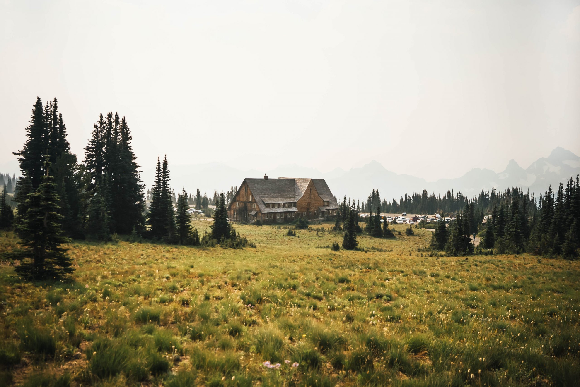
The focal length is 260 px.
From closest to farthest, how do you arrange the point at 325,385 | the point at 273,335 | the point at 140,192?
the point at 325,385 → the point at 273,335 → the point at 140,192

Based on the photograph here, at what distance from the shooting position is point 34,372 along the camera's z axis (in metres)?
4.19

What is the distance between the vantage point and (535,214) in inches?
2926

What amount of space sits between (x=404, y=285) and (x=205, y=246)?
75.8 ft

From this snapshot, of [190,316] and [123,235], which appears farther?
[123,235]

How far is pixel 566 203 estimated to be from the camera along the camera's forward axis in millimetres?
40594

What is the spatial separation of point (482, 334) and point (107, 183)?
37615 millimetres

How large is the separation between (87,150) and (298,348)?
4410cm

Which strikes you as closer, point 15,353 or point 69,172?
point 15,353

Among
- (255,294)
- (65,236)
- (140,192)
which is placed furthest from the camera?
(140,192)

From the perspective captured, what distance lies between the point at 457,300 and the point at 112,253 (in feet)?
71.1

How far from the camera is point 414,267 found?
682 inches

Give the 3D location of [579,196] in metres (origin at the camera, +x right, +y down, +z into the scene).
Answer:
(39.18, 0.44, 34.72)

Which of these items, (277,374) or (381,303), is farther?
(381,303)

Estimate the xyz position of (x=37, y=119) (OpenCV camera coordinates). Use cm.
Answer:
(-3286, -964, 3347)

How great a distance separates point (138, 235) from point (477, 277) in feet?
111

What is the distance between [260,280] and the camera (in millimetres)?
11547

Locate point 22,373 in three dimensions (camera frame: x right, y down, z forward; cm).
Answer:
(-453, 305, 434)

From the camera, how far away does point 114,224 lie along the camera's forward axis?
31609mm

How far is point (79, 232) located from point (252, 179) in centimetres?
4673

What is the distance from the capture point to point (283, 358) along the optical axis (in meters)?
5.28

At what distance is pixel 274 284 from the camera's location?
35.6 feet

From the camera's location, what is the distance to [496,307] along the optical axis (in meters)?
9.45
